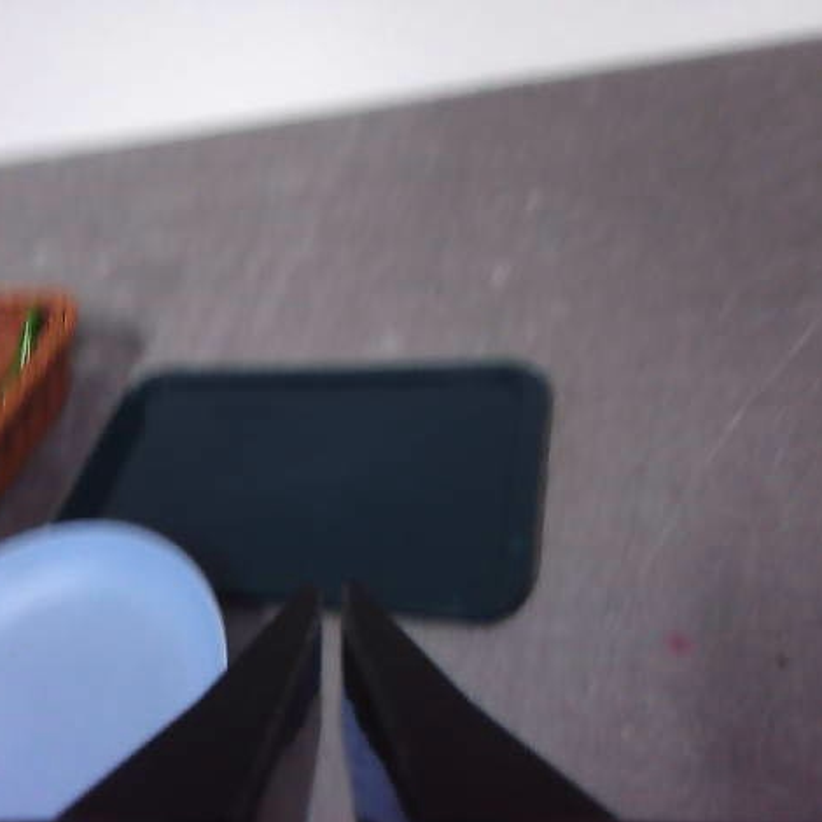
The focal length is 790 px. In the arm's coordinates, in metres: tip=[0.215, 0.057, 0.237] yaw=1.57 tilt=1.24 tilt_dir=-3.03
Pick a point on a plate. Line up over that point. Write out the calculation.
Plate: pixel (18, 672)
Where the gripper would land: below the image
Offset right in the image ≈ -0.225 m
Offset up in the image ≈ 0.140 m
Image right, in the arm's axes = (cos(yaw), sin(yaw)) = (cos(1.57), sin(1.57)) = (0.001, 1.000)
Image up, in the arm's axes = (-sin(yaw), cos(yaw)) = (-1.000, 0.001)
Move = offset right * image right + offset up * image up = -0.225 * (0.001, 1.000) + 0.140 * (-1.000, 0.001) = (-0.140, -0.225) m
Target = tip + move = (0.215, 0.057) + (-0.140, -0.225) = (0.075, -0.168) m
Distance to move = sqrt((-0.140)^2 + (-0.225)^2) = 0.265 m
Lined up before moving (within 0.02 m)? 0.265 >= 0.02, so no
